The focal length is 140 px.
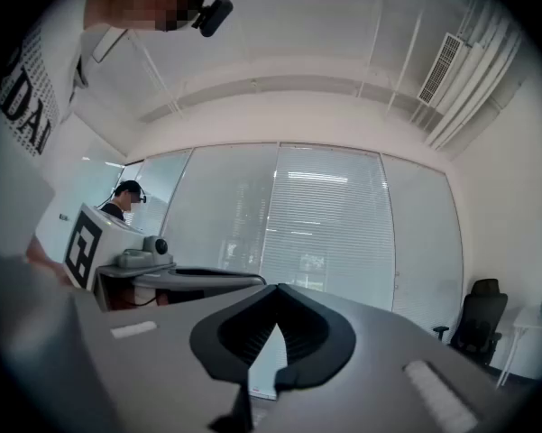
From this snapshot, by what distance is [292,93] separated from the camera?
52.97 inches

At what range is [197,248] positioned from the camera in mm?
989

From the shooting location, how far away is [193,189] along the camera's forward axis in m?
1.129

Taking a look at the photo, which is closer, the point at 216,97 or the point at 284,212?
the point at 284,212

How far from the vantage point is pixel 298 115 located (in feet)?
3.995

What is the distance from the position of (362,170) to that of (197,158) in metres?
1.554

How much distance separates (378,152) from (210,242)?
1693mm

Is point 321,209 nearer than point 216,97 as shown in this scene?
Yes

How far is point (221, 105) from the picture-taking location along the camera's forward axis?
1.422 meters

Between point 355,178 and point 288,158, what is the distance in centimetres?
59.6

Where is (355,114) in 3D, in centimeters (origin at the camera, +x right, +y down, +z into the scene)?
(94.7, -116.8, 117.2)

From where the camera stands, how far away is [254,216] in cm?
99.9

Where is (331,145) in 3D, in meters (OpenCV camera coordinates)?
(0.542, -0.645, 1.091)

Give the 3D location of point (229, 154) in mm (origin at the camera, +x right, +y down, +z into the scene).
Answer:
(-386, -571, 1178)

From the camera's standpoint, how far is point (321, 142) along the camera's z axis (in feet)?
3.600

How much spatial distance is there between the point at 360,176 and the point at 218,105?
1843 mm

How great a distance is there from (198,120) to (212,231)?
1430 mm

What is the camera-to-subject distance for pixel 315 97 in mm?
1290

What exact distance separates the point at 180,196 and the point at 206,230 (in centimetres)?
45.8

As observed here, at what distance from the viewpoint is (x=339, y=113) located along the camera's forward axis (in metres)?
1.188
